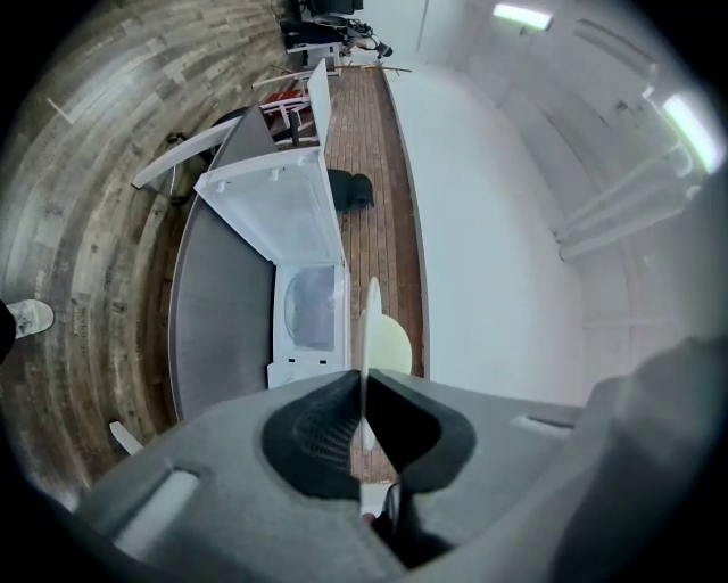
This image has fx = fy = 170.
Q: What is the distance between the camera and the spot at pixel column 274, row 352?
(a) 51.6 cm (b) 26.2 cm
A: a
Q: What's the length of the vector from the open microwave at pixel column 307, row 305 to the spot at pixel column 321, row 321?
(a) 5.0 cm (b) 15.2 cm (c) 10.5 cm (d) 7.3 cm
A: d
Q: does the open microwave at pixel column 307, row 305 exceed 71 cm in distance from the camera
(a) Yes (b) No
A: b
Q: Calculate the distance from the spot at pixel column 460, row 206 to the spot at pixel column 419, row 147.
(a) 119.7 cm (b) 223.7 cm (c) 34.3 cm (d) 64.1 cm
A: d
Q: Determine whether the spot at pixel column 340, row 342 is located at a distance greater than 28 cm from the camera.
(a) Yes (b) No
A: a
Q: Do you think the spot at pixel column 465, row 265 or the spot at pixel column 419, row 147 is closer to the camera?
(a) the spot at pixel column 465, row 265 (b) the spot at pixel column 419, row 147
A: a
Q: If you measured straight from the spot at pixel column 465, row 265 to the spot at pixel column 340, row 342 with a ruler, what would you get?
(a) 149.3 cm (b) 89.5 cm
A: b
